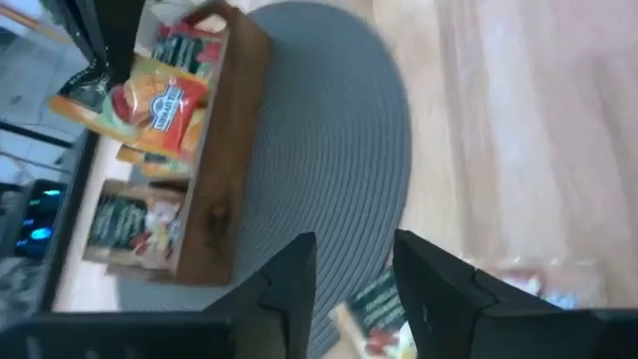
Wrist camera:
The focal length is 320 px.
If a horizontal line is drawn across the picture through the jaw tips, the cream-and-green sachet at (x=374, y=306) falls below it.
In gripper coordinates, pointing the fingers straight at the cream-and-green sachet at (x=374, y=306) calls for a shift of 20 millimeters right and 73 millimeters down.
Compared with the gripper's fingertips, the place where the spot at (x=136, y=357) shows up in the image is lower.
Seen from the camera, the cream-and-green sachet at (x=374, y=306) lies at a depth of 183 millimeters.
